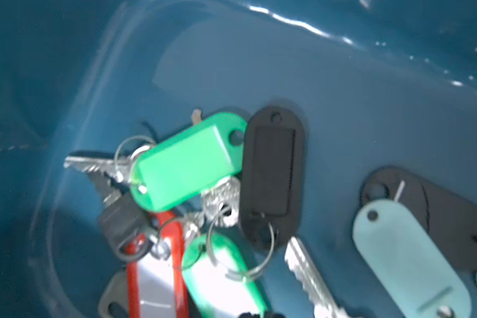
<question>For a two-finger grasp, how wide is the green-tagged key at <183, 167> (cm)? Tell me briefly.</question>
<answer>Maybe 2.1 centimeters.</answer>
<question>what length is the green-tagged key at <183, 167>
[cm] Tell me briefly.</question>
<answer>4.5 centimeters end to end.</answer>
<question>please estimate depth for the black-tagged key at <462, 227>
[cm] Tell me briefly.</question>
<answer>Depth: 12.5 centimeters.</answer>
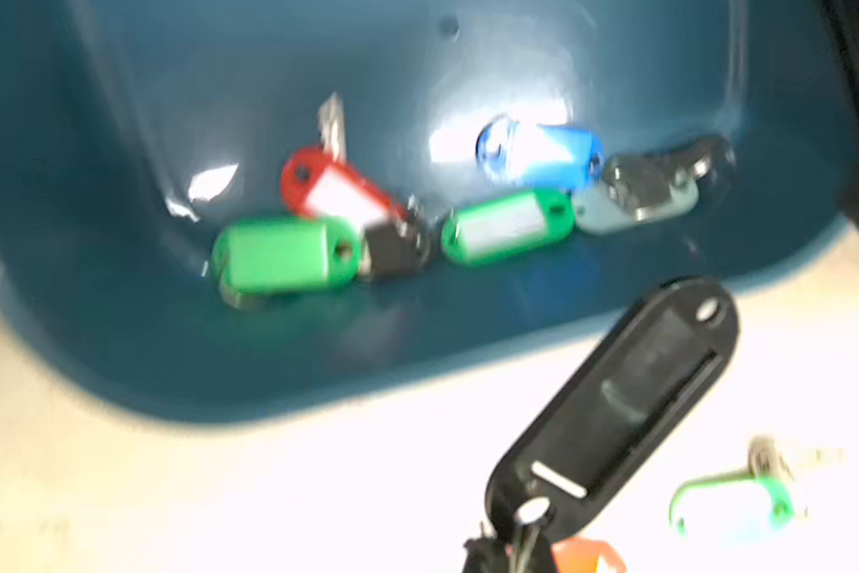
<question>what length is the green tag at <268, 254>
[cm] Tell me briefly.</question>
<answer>4.7 centimeters end to end.</answer>
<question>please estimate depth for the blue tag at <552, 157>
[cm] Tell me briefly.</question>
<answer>Depth: 21.8 centimeters.</answer>
